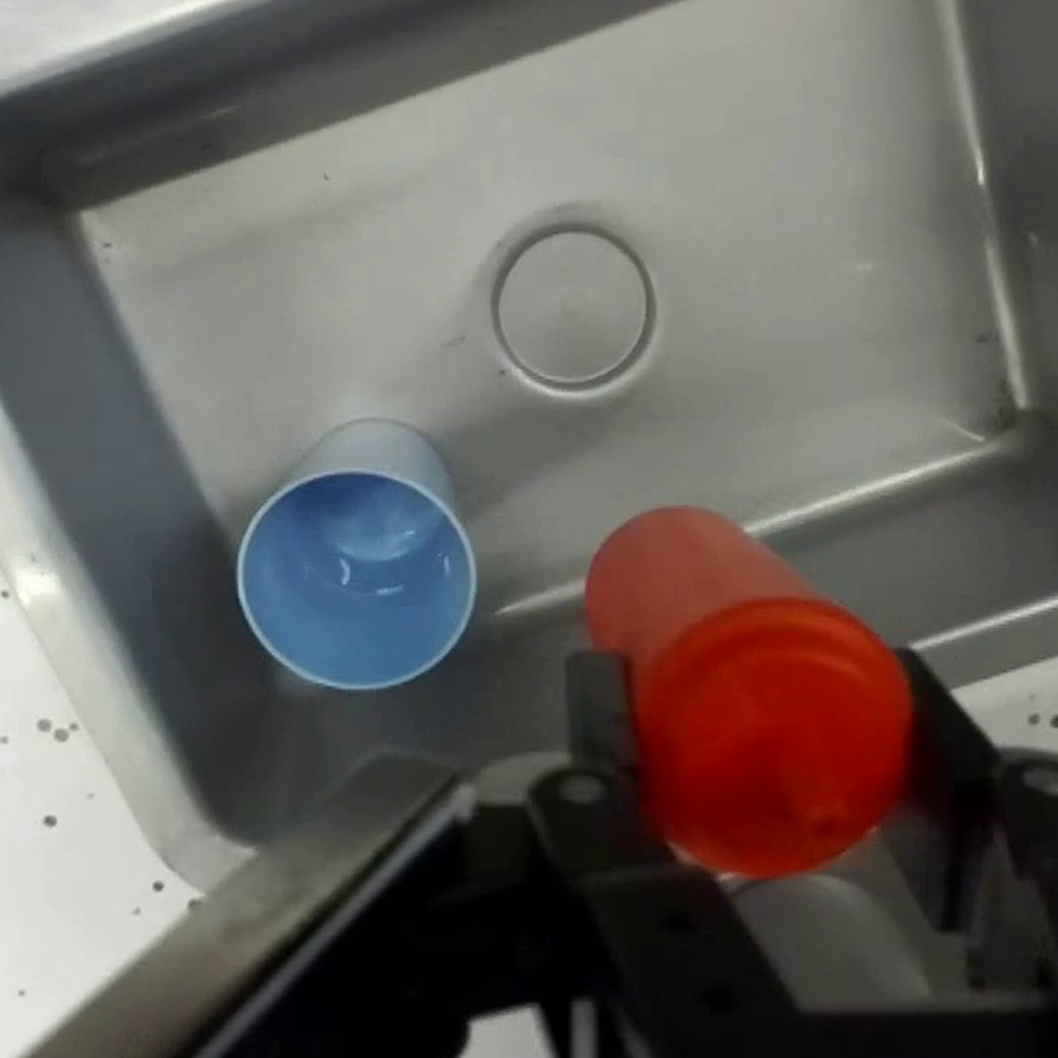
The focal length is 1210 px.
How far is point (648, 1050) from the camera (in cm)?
8.5
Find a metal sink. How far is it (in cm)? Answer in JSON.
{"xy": [32, 600], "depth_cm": 24.0}
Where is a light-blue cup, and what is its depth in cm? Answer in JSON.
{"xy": [356, 567], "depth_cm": 28.7}
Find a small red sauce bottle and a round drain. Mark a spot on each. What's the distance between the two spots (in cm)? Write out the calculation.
Small red sauce bottle: pixel (732, 660), depth ~ 14.2 cm
Round drain: pixel (574, 308), depth ~ 29.6 cm
Offset across the image ~ 7.9 cm
Depth offset = 29.6 - 14.2 = 15.4 cm
Distance = sqrt(offset across the image**2 + depth offset**2) = sqrt(7.9**2 + 15.4**2) = 17.3 cm
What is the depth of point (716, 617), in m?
0.15
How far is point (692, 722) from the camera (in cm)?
14.2
